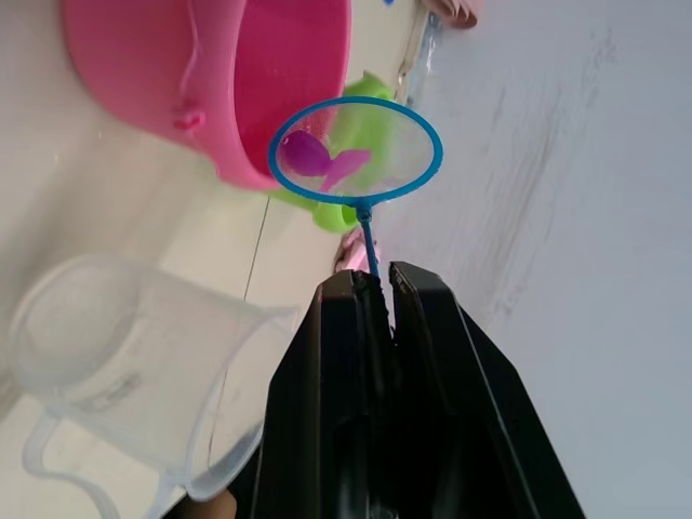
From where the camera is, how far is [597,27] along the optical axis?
63.7 cm

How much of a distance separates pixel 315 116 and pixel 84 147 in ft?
0.405

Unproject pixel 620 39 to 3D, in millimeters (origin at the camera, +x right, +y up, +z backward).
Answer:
(411, 326, -627)

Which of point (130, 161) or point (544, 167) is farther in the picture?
point (544, 167)

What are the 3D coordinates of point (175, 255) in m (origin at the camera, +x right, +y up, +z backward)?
(-0.123, 0.000, -0.304)

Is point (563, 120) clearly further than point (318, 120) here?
Yes

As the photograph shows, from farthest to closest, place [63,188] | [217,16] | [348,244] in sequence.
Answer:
[348,244] > [63,188] > [217,16]

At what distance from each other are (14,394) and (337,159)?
0.209 meters

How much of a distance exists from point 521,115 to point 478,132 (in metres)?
0.070

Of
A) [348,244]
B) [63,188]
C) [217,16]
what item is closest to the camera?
[217,16]

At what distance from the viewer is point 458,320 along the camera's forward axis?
0.069 m

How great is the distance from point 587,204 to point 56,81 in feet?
2.201

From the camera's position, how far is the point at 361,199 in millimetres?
167

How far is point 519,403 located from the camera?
0.199ft

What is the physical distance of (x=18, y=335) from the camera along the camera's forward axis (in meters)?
0.211

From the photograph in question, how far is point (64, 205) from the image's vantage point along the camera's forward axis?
0.700 feet

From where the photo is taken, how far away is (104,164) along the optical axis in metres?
0.226

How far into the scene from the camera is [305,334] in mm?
70

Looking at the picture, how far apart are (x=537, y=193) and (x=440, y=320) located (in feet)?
2.171

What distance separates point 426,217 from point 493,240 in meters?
0.112

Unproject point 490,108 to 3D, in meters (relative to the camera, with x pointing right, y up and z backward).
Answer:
(0.229, 0.236, -0.673)

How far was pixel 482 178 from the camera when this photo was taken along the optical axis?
0.675 metres
